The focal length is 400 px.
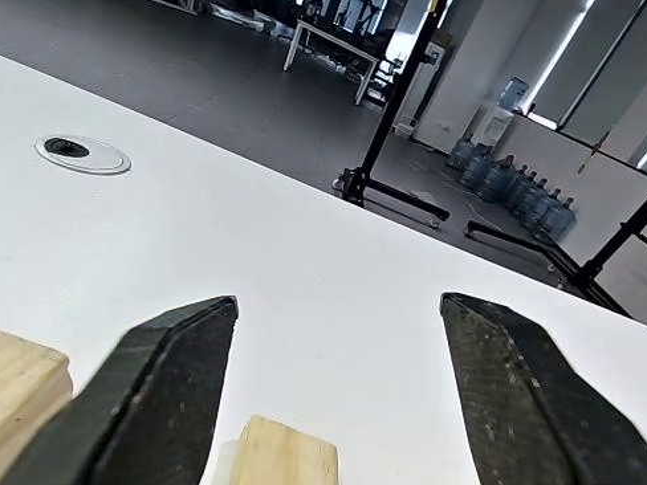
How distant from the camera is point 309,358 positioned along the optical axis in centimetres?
22.1

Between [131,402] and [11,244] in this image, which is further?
[11,244]

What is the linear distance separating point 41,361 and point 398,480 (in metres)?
0.15

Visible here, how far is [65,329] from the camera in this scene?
7.08 inches

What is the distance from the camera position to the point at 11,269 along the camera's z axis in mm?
197

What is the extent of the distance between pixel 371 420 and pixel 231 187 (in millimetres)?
250

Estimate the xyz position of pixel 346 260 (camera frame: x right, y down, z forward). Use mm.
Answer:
(20, 15, 340)

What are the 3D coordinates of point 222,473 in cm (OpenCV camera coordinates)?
(-3.9, 9.0, 14.8)

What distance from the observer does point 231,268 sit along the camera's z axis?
267 mm

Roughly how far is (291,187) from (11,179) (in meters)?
0.24

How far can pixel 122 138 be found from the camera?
1.216ft

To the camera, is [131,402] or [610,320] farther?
[610,320]

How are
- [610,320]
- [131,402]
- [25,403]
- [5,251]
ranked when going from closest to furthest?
[131,402] → [25,403] → [5,251] → [610,320]

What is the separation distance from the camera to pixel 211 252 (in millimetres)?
275

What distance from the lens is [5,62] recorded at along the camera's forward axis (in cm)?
41.1

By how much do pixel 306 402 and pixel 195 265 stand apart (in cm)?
11.5

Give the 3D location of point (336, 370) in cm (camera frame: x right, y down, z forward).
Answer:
(0.7, 7.3, 22.2)

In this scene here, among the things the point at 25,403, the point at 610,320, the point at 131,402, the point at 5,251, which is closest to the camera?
the point at 131,402

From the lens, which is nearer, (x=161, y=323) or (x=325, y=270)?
(x=161, y=323)

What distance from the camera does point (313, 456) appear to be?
0.15 m

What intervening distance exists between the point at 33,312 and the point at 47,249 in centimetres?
4.9

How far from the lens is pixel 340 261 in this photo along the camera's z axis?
335 mm

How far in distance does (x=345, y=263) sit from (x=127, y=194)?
0.564 ft
